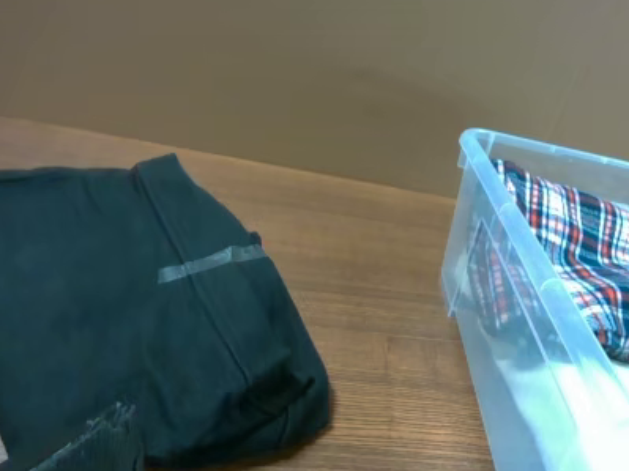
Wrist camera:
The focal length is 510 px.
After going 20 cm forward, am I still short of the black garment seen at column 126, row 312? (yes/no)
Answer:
no
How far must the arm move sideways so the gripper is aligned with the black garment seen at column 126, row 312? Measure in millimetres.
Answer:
left: 149 mm
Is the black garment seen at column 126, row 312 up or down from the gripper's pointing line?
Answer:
down
